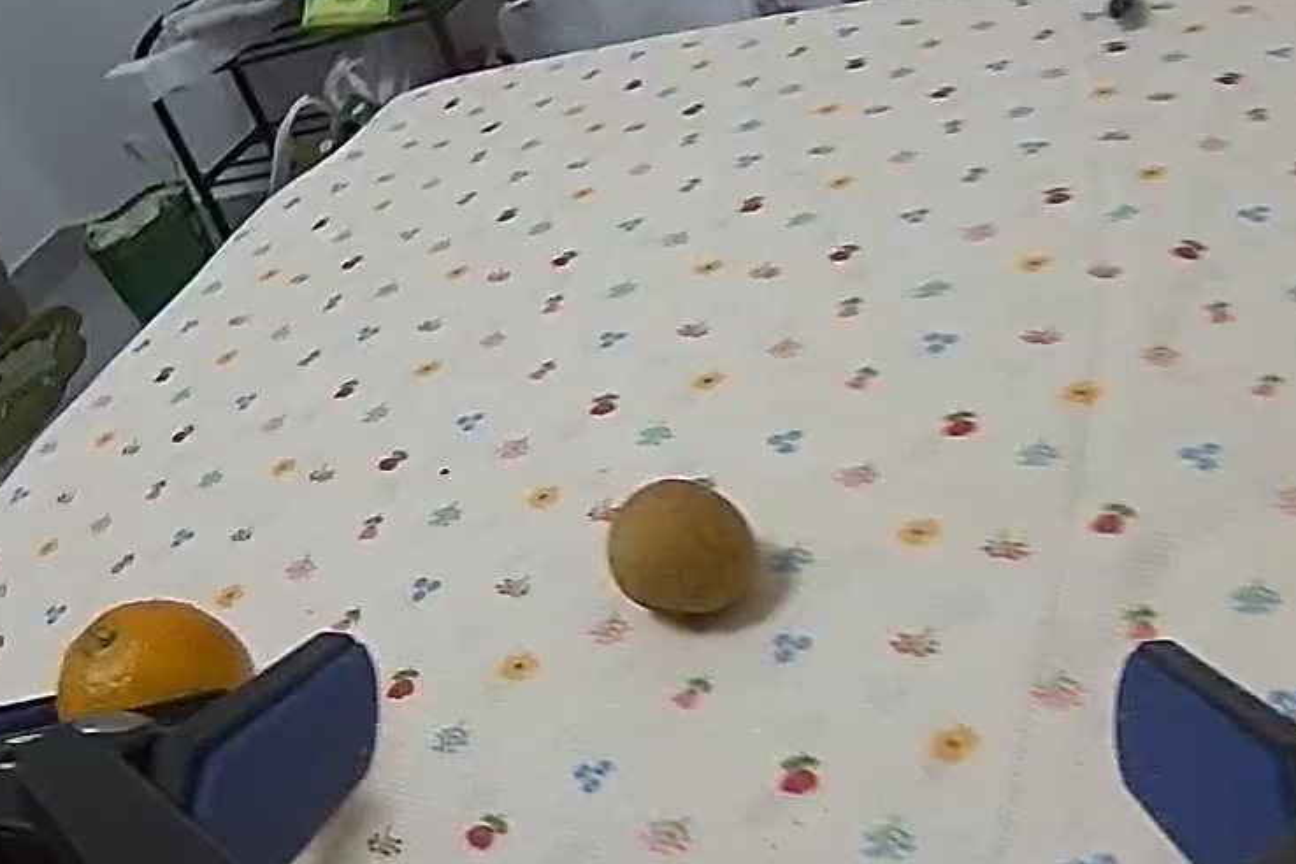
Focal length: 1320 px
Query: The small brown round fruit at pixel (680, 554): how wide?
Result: 2.7 cm.
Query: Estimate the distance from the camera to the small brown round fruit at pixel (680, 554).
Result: 23.6 cm.
